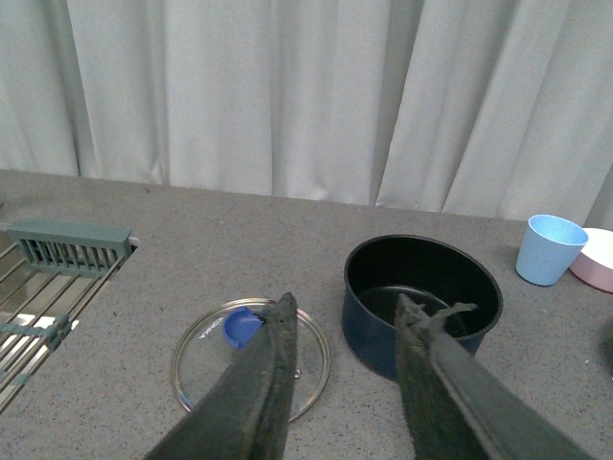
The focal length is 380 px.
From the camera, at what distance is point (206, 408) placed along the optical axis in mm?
62

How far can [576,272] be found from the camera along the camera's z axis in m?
0.576

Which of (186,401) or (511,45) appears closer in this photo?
(186,401)

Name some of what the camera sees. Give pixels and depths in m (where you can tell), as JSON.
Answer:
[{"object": "lid", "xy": [215, 339], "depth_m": 0.438}, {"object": "metal rack", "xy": [47, 287], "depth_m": 0.590}, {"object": "pot", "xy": [420, 297]}]

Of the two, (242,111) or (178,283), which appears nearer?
(178,283)

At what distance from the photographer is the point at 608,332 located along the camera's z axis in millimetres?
490

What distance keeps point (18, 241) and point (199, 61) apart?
0.414 meters

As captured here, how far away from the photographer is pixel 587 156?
63.7 cm

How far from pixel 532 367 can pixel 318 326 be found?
0.821ft

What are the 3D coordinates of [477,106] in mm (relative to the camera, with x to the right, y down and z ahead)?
(279, -210, 618)

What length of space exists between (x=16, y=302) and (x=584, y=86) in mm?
918

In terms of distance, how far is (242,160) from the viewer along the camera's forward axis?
702 mm

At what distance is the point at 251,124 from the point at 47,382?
1.543ft

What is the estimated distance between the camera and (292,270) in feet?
1.820

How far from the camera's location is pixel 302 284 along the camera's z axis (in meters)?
0.532

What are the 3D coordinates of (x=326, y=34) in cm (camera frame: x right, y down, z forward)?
(3.0, -30.5, 57.4)

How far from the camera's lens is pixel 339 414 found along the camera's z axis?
372mm

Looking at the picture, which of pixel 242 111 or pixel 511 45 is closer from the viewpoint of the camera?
pixel 511 45
